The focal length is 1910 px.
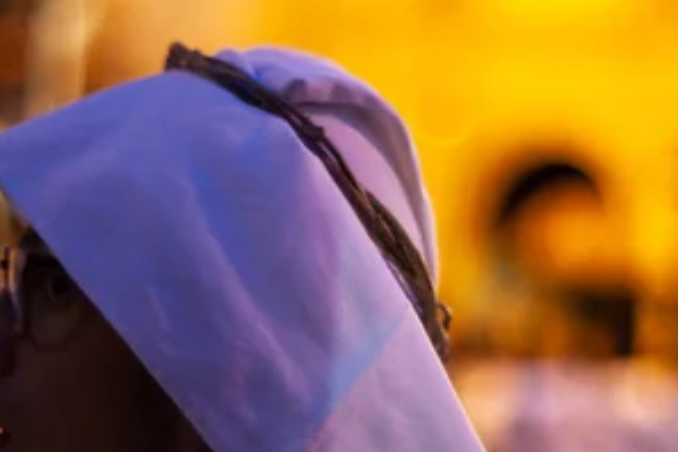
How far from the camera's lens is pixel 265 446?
1760 millimetres

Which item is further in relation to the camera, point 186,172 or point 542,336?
point 542,336

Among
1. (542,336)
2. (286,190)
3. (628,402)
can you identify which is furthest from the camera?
(542,336)

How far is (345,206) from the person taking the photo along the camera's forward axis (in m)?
1.87

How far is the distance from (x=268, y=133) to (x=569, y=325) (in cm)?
1505

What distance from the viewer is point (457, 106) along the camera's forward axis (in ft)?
83.9

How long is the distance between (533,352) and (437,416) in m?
11.6

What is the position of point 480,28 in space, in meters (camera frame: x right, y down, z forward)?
(1.90, -2.64, 25.73)

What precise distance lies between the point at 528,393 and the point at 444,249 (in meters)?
16.4

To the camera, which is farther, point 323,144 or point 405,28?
point 405,28

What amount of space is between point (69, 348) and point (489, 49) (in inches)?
944

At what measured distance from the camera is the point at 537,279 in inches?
826

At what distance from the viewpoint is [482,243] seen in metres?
25.1

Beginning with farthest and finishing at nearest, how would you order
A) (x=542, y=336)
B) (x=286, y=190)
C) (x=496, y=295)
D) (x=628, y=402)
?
(x=496, y=295) → (x=542, y=336) → (x=628, y=402) → (x=286, y=190)

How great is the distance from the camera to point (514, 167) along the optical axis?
84.4 feet

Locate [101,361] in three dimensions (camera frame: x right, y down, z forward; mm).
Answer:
(-240, 137, 1924)

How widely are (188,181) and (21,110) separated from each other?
12706 mm

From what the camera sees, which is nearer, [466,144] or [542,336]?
[542,336]

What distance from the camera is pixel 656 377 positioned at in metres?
12.9

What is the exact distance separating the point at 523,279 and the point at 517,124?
14.1ft

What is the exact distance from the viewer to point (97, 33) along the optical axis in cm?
1903

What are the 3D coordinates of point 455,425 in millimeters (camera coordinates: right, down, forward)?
(111, 191, 1822)

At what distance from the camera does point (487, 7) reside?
25823 mm
